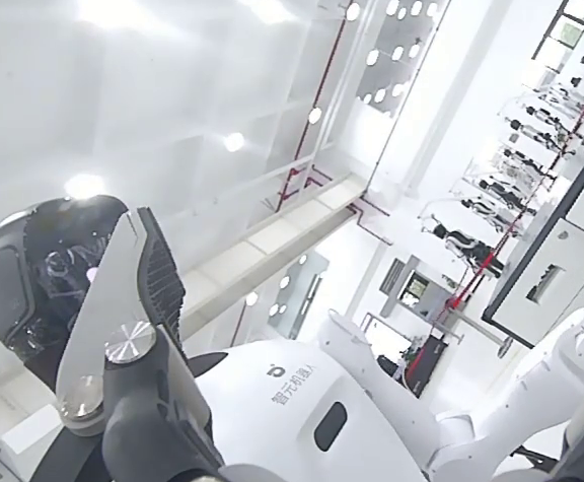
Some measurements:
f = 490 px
<question>Estimate the depth separation of the spot at pixel column 249, row 168 relative to the spot at pixel column 536, row 299. (Unit: feet)</question>
<answer>about 13.3ft</answer>
<question>Is the camera more than 26ft away from the spot at pixel column 472, row 13?</question>
<answer>no</answer>
<question>what is distance of the spot at pixel column 46, row 59 to the camera
(Unit: feet)</question>
<answer>about 10.5ft</answer>
<question>Of the spot at pixel column 196, row 270 and the spot at pixel column 113, row 86, is the latter farther from the camera?</question>
<answer>no</answer>
<question>For this image, determine the depth of the spot at pixel column 220, row 167. (Unit: feet)</question>
<answer>about 15.9ft</answer>
<question>From the spot at pixel column 220, row 167, how far is the spot at pixel column 113, row 86? (Unit: feet)</question>
<answer>about 4.7ft</answer>
